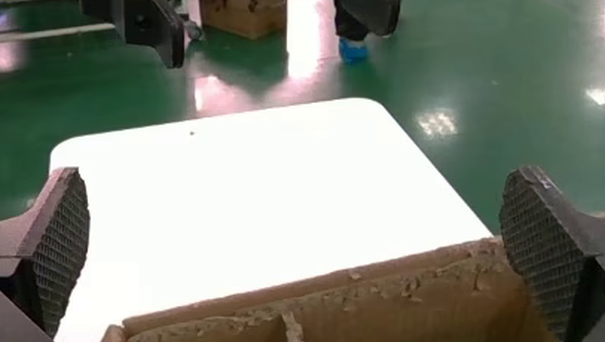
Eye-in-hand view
spatial distance the surface at (x=568, y=310) to the surface at (x=480, y=295) = 33 centimetres.
distance from camera to the surface at (x=568, y=310) = 12 centimetres.
est. distance the surface at (x=384, y=321) to the surface at (x=457, y=330) = 6 centimetres.
the surface at (x=323, y=327) observed depth = 41 centimetres.
the surface at (x=480, y=295) distance from lens = 44 centimetres.
sensor-to-surface at (x=393, y=289) distance = 42 centimetres.
the surface at (x=393, y=289) to the surface at (x=434, y=326) dist = 5 centimetres.
the surface at (x=384, y=321) range from camera = 43 centimetres.
